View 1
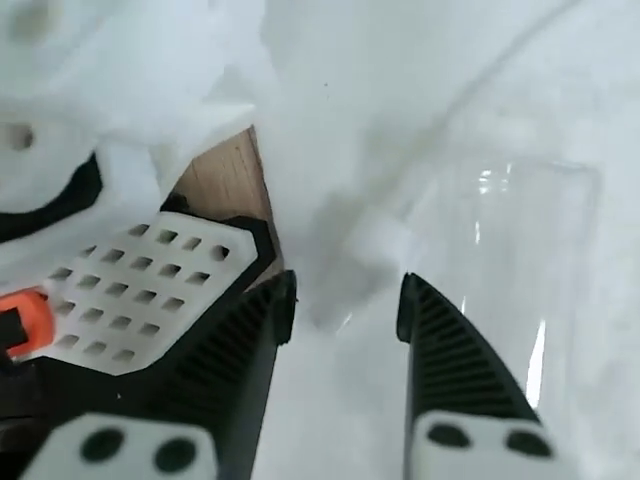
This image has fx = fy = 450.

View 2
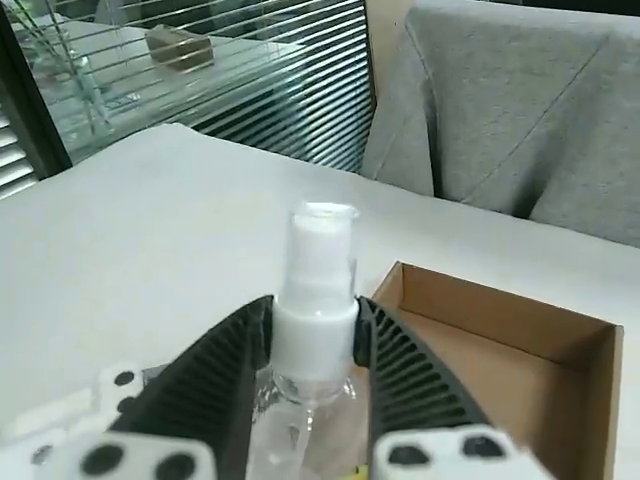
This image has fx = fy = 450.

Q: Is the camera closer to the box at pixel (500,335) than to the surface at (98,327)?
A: yes
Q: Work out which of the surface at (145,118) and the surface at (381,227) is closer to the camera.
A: Of the surface at (145,118) and the surface at (381,227), the one in front from the camera's view is the surface at (381,227).
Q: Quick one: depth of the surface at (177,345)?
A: Along the camera's viewing axis, the surface at (177,345) is 37 centimetres out.
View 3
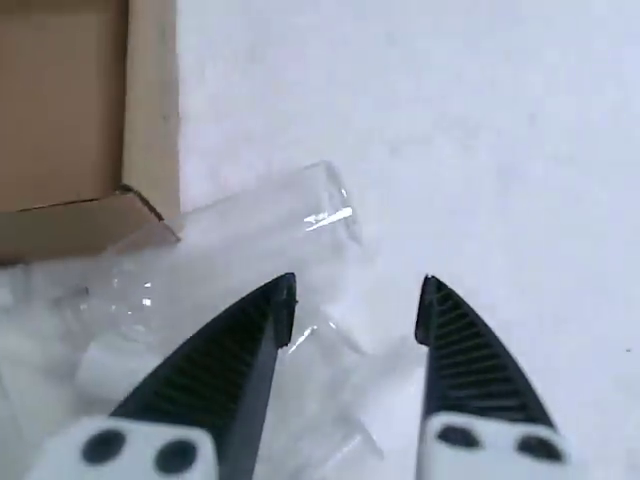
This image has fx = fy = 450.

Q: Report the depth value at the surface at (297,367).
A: The surface at (297,367) has a depth from the camera of 19 centimetres.
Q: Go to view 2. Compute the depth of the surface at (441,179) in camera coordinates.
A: From the look of it, the surface at (441,179) is 50 centimetres from the camera.
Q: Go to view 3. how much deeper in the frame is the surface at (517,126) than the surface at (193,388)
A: Behind the surface at (193,388), at a greater camera distance, sits the surface at (517,126), by 14 centimetres.
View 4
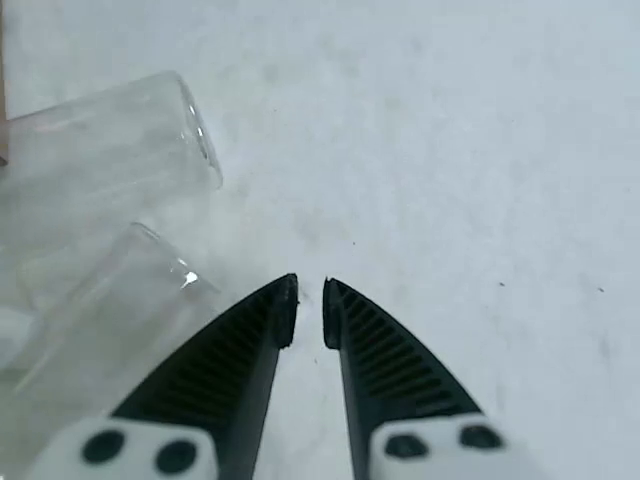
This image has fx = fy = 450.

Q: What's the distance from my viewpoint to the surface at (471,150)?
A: The camera sees the surface at (471,150) at a depth of 21 centimetres.
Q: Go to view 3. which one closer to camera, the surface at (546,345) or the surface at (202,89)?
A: In the depth comparison of the surface at (546,345) and the surface at (202,89), the closer one is the surface at (546,345).
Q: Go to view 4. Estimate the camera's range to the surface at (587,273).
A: The surface at (587,273) is at a depth of 20 centimetres.
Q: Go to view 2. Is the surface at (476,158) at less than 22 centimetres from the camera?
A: no
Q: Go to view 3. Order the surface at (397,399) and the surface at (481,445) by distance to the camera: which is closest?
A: Between the surface at (397,399) and the surface at (481,445), the one more in the foreground is the surface at (481,445).
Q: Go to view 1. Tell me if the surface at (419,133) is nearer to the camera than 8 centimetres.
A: no
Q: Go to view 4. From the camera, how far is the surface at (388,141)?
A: Looking through the camera, the surface at (388,141) is about 20 centimetres away.
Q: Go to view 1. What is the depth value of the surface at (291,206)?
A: The depth of the surface at (291,206) is 16 centimetres.
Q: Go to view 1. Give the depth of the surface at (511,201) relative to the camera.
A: The surface at (511,201) lies at roughly 15 centimetres from the camera.
